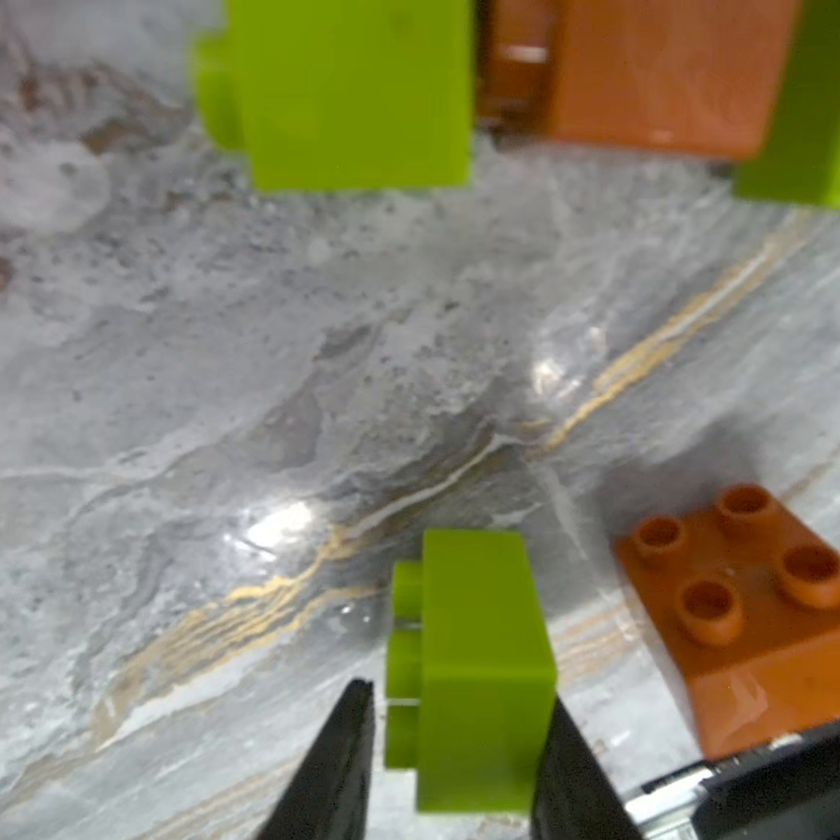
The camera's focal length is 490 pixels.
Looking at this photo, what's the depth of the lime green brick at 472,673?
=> ~71 millimetres
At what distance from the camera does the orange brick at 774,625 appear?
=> ~74 millimetres
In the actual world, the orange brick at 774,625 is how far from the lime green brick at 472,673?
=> ~46 millimetres
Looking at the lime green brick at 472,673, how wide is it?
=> ~26 millimetres
